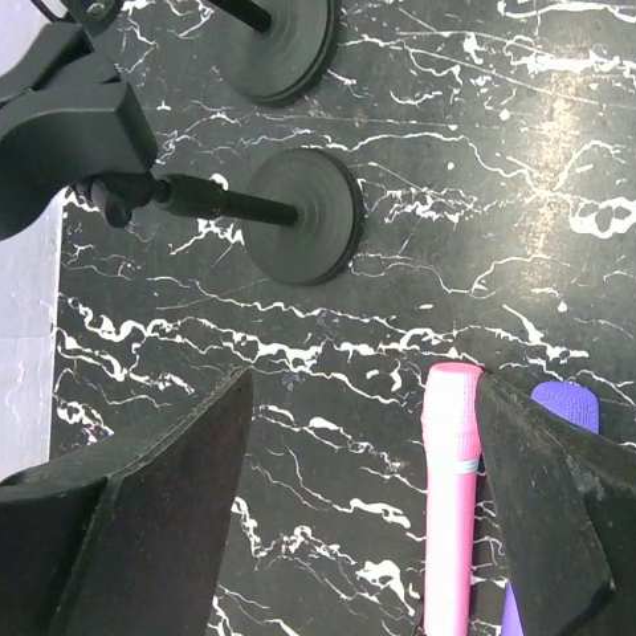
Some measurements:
Q: Find the depth of the pink microphone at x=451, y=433. Measure in cm.
A: 34.6 centimetres
Q: how far left-right is the pink microphone relative to the hand
Measure in cm.
A: right: 5.6 centimetres
